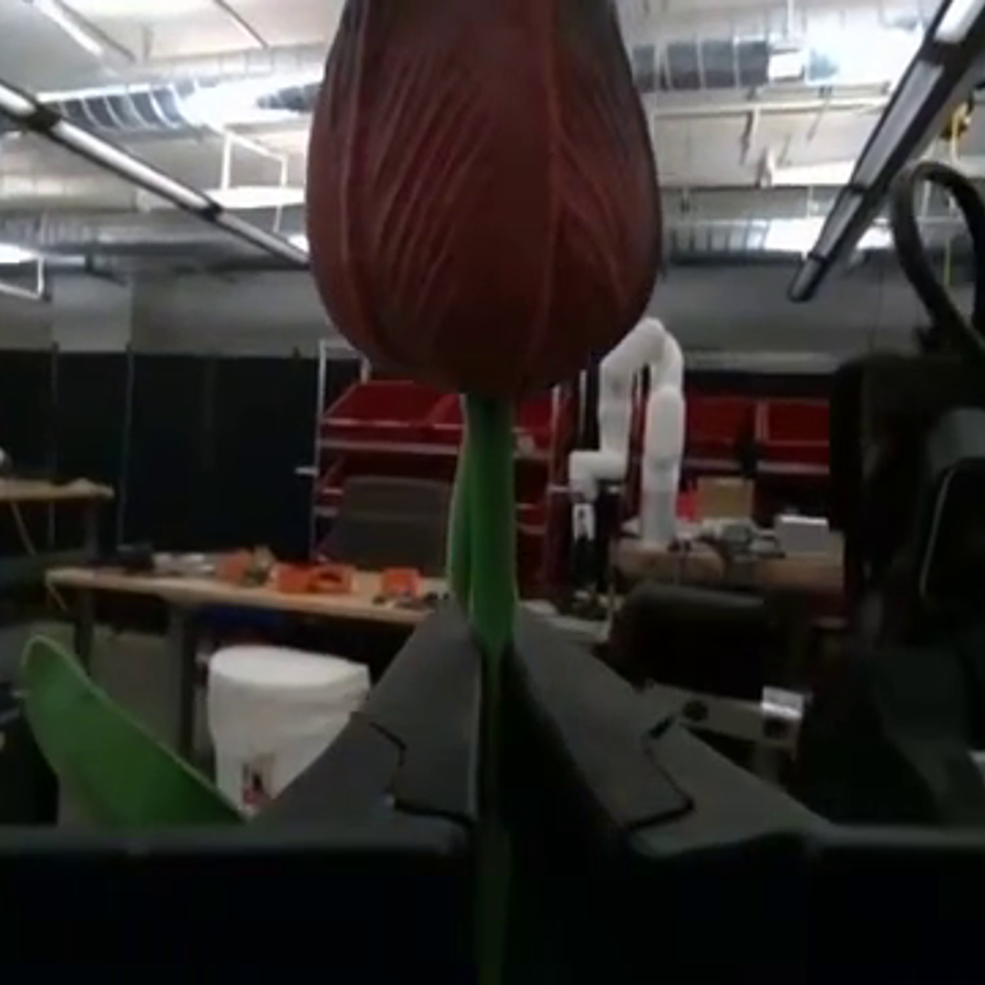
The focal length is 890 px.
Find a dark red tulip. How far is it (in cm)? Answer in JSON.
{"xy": [480, 190], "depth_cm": 8.6}
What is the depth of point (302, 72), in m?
3.754
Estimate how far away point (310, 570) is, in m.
2.834
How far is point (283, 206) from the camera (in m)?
4.685
